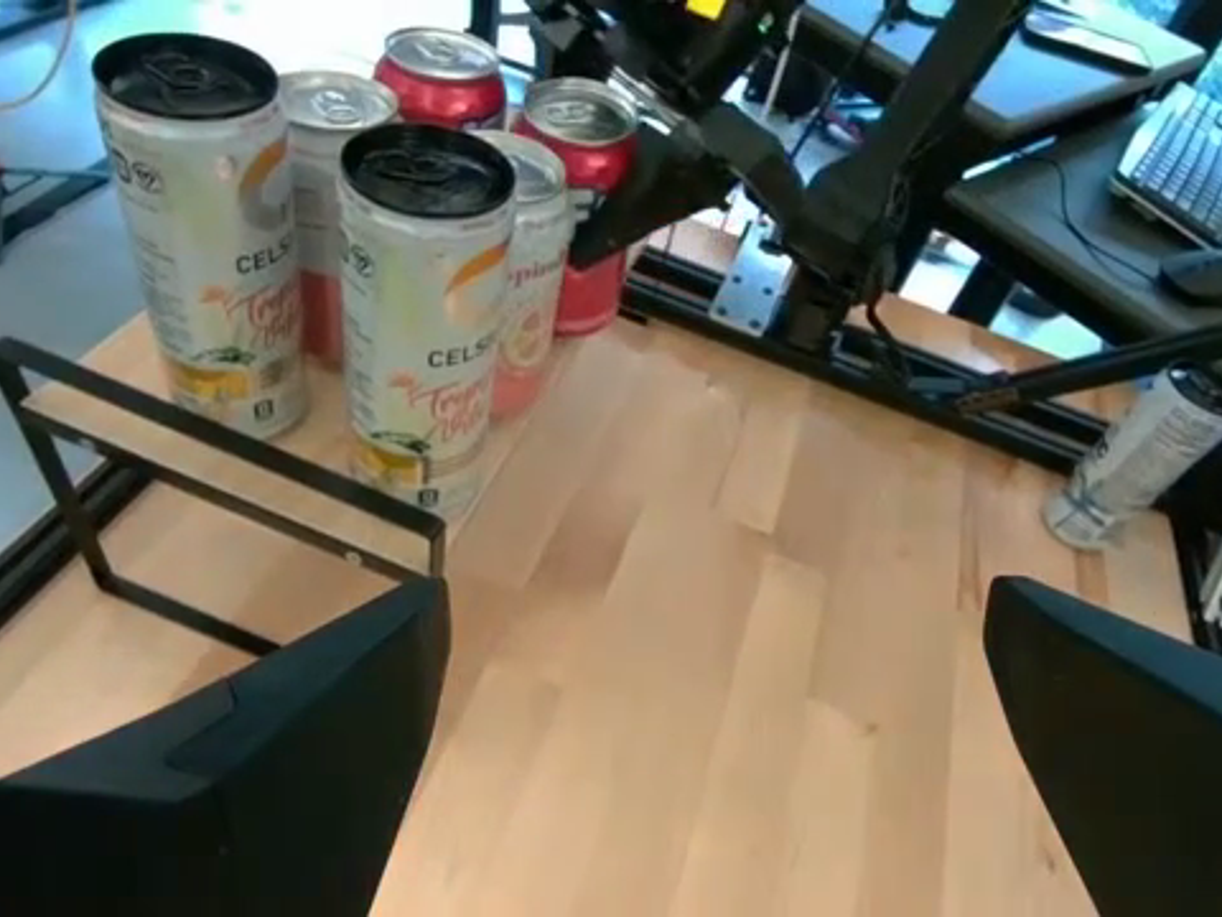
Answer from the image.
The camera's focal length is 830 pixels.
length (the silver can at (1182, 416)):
15.9 centimetres
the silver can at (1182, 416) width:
5.6 centimetres
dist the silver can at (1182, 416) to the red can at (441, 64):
51.0 centimetres
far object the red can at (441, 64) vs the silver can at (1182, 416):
the silver can
